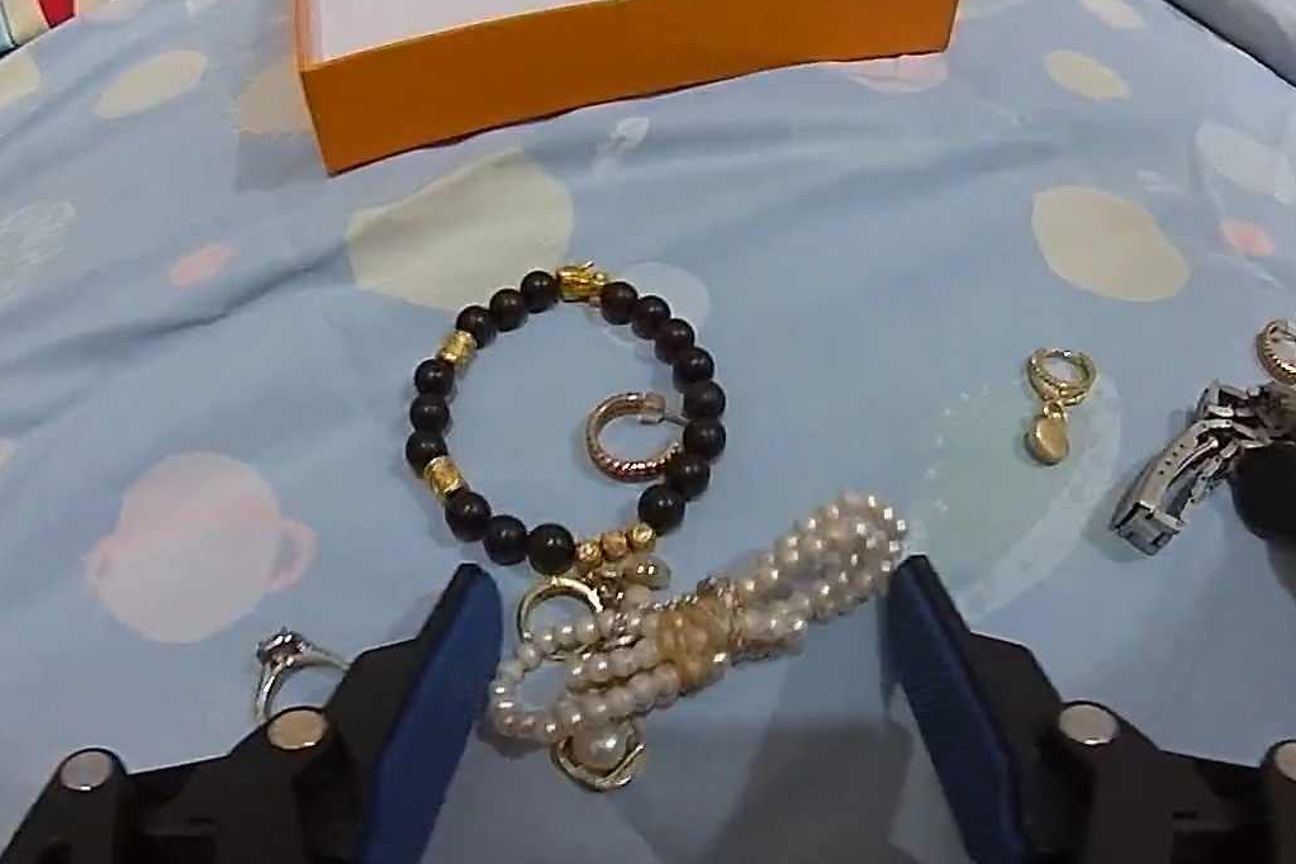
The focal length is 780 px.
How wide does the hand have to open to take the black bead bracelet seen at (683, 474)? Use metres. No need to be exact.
0.06 m
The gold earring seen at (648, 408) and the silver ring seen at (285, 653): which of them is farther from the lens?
the gold earring
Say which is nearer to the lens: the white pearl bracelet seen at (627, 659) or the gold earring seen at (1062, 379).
the white pearl bracelet
